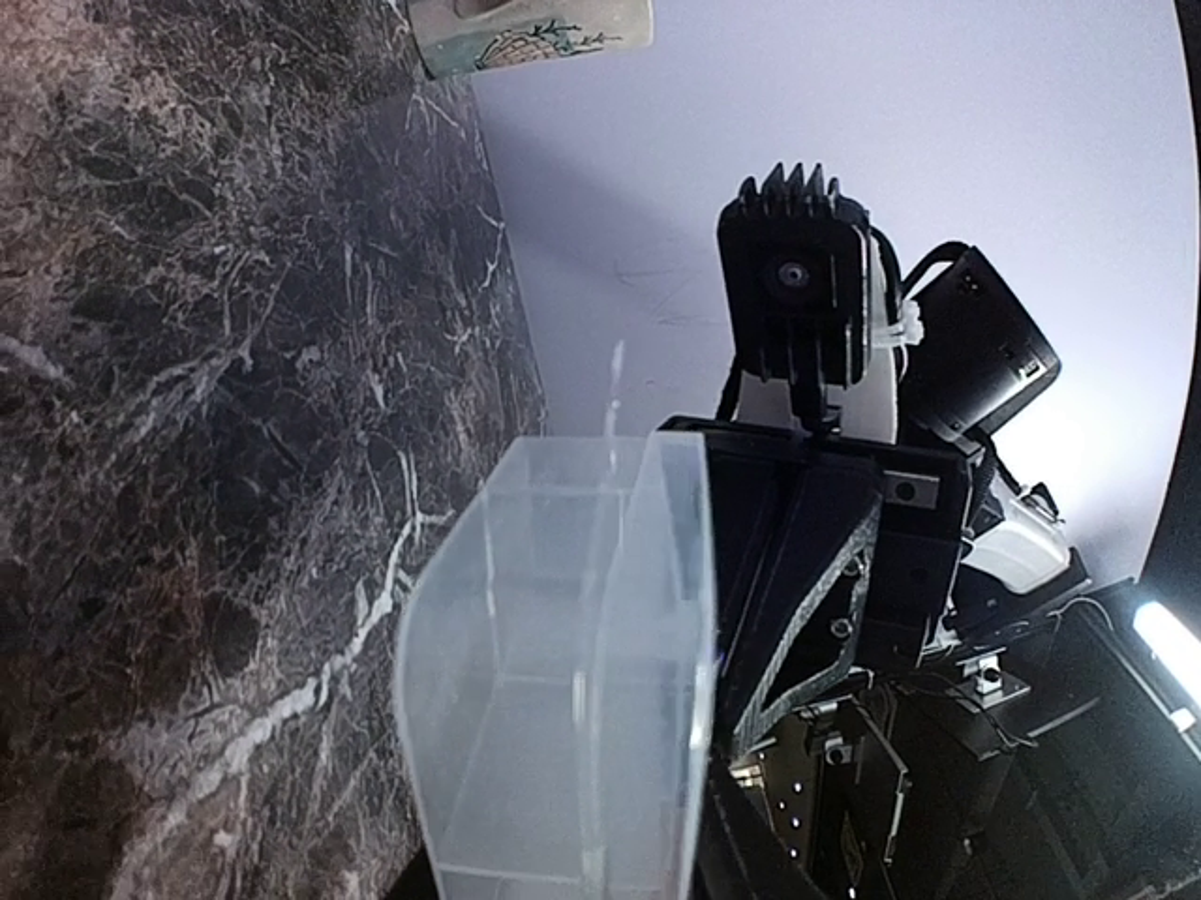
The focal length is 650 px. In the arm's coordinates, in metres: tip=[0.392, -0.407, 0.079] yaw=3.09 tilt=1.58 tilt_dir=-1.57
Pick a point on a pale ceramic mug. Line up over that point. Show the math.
Pale ceramic mug: at (464, 36)
Where the gripper would land: (257, 811)
Offset right in the image ~ -0.209 m (as if seen from straight overhead; perspective puts the point's pixel right of the landing spot)
Offset up in the image ~ 0.314 m
Image right, in the arm's axes = (cos(yaw), sin(yaw)) = (cos(3.09), sin(3.09)) = (-0.999, 0.052)
Image up, in the arm's axes = (-sin(yaw), cos(yaw)) = (-0.052, -0.999)
Move = offset right * image right + offset up * image up = -0.209 * (-0.999, 0.052) + 0.314 * (-0.052, -0.999) = (0.192, -0.325) m
New position = tip + move = (0.392, -0.407) + (0.192, -0.325) = (0.584, -0.732) m
Distance to move = sqrt(0.192**2 + (-0.325)**2) = 0.377 m
Lined up before moving (within 0.02 m)? 0.377 >= 0.02, so no
